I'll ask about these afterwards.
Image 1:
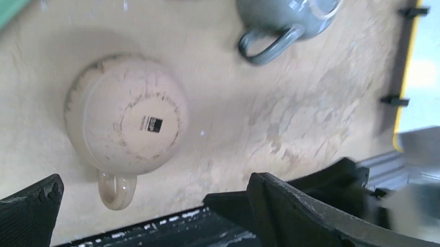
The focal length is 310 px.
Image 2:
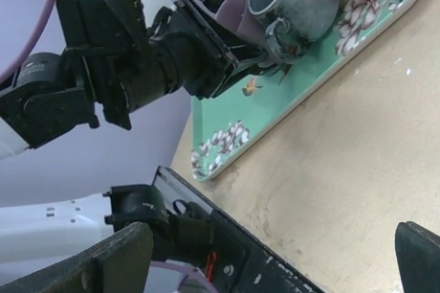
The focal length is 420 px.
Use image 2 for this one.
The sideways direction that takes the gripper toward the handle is right.
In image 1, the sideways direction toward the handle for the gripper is left.
